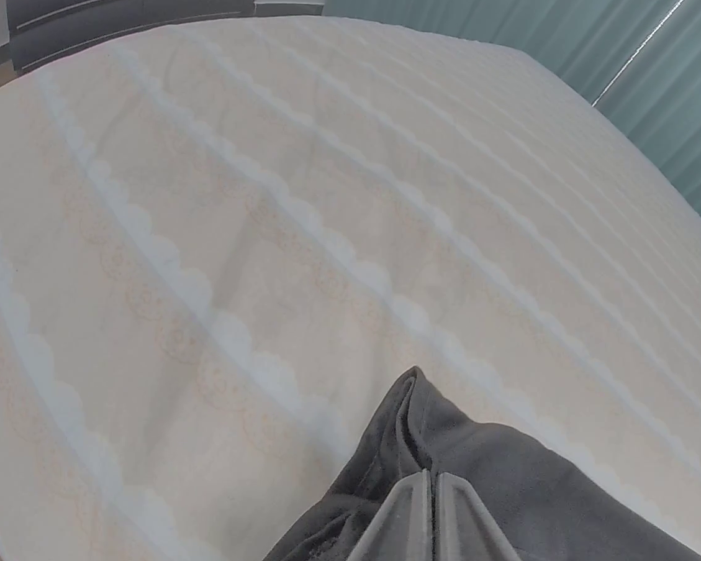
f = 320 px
Query: Work out how far the surface at column 671, row 422 is from the camera's viewpoint. Report lengths in inches. Number only.
Result: 6.8
Query: How far does the surface at column 250, row 419 lie from the point of view of this shot (inches)? Number only.
Result: 5.2
Query: What is the distance between the camera and the surface at column 393, row 413 (inches)? Number only.
Result: 5.3
Query: how far away is the surface at column 442, row 168 from the camera in this shot
Report lengths in inches. Number only.
Result: 10.7
Query: For this image, is the camera closer to the surface at column 357, row 40 or not, when compared with the surface at column 390, row 76? Return a boolean.
Result: False
Query: Camera distance of the surface at column 289, row 135 (inches)? Number only.
Result: 9.7
Query: What is the direct line distance between the surface at column 671, row 422 and the surface at column 250, row 419 (inches)? Number only.
Result: 13.0
